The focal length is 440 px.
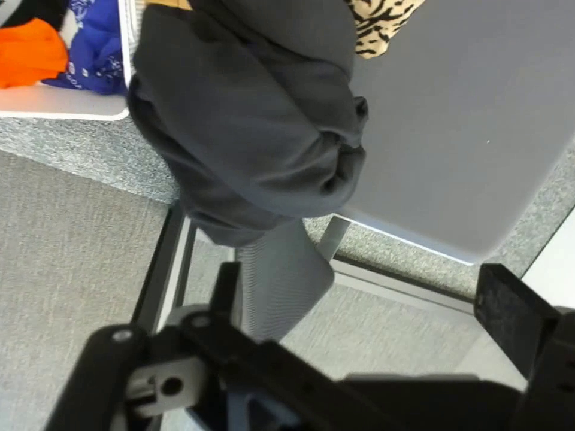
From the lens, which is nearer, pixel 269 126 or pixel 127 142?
pixel 269 126

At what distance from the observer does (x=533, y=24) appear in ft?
2.176

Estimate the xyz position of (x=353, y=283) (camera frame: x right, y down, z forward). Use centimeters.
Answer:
(29.9, 31.1, 201.4)

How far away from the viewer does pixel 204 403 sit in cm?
11.5

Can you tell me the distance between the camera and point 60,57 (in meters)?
0.638

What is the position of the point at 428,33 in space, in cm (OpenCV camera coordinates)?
(20.7, -26.7, 65.2)

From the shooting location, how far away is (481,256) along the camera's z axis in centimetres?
85.1

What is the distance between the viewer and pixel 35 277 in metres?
1.685

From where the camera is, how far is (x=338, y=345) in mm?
2181

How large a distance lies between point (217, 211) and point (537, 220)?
205.5 centimetres

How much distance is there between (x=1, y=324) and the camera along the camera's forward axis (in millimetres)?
1763

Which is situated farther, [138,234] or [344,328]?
[344,328]

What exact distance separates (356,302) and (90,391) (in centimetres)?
204.8

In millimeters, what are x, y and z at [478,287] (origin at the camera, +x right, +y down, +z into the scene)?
(68, 26, 159)

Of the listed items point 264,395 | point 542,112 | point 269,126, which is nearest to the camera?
point 264,395

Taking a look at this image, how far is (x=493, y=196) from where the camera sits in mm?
789

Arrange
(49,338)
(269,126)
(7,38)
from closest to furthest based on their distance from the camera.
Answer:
(269,126) < (7,38) < (49,338)

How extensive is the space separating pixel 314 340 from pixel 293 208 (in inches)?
79.15

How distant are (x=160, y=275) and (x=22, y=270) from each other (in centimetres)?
87.7

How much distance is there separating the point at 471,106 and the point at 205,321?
70.4cm

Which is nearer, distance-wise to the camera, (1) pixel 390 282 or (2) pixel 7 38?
(2) pixel 7 38

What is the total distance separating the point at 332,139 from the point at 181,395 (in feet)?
0.518

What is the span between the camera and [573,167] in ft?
6.111
